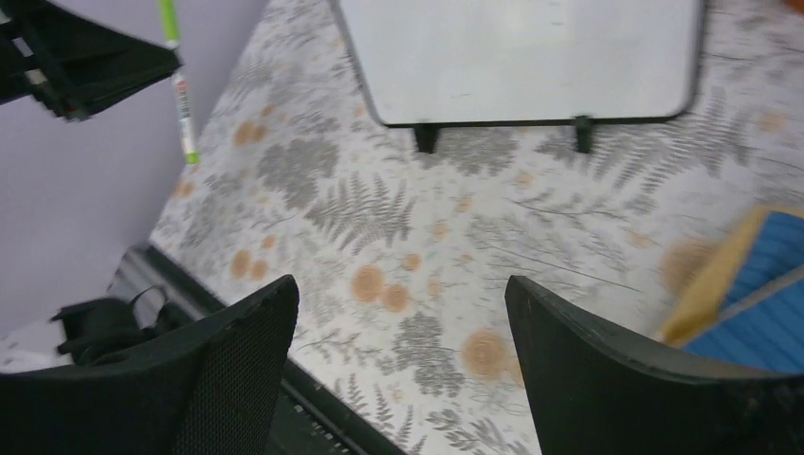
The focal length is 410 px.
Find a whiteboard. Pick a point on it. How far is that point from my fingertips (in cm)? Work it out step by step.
Where the fingertips would meet: pixel (403, 282), depth ≈ 14.9 cm
Whiteboard: pixel (467, 61), depth ≈ 35.5 cm
Forward = object depth − fingertip depth = 35.5 − 14.9 = 20.6 cm
Right of the fingertips ≈ 5.5 cm
Down from the fingertips ≈ -16.7 cm
Total distance = √(forward² + right² + down²) = √(20.6² + 5.5² + (-16.7)²) = 27.1 cm
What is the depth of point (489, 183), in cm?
39.6
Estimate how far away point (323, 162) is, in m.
0.526
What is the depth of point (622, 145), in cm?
34.3
